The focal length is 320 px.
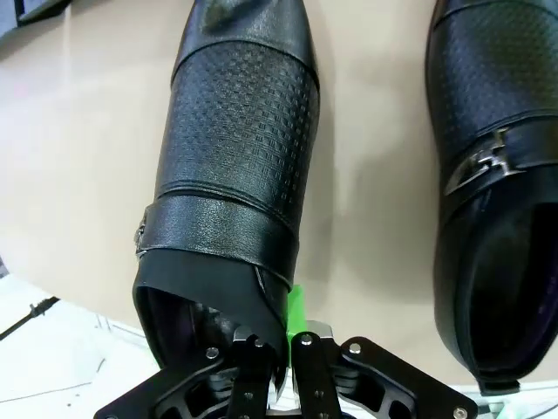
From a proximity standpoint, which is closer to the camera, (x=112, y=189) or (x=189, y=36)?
(x=189, y=36)

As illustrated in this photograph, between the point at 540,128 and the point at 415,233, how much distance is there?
0.394 ft

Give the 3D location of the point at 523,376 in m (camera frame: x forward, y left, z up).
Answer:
(0.111, -0.126, -0.083)

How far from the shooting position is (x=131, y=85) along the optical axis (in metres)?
0.227

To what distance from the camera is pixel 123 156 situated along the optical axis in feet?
0.827

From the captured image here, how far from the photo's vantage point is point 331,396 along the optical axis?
0.075m

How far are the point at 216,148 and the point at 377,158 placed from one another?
119 mm

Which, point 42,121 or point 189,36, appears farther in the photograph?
point 42,121

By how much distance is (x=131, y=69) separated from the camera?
0.222 metres

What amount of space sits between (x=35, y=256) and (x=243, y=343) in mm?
428

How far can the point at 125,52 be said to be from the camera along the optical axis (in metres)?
0.218

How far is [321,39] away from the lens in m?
0.178

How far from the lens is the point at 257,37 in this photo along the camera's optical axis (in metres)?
0.123

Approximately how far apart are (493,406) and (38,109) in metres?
0.782

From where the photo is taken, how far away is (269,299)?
10.5 cm

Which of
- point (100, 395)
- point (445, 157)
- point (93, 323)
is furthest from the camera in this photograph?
point (93, 323)

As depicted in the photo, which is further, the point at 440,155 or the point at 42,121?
the point at 42,121

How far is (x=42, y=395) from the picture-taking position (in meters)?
0.533

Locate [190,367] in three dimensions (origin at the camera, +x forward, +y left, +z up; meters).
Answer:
(0.089, 0.027, -0.047)

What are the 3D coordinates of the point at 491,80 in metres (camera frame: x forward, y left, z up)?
(0.116, -0.101, 0.064)

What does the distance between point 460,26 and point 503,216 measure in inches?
4.09

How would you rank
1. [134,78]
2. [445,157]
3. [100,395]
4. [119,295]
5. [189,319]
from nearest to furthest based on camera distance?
[189,319] → [445,157] → [134,78] → [119,295] → [100,395]

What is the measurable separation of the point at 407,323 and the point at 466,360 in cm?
10.1
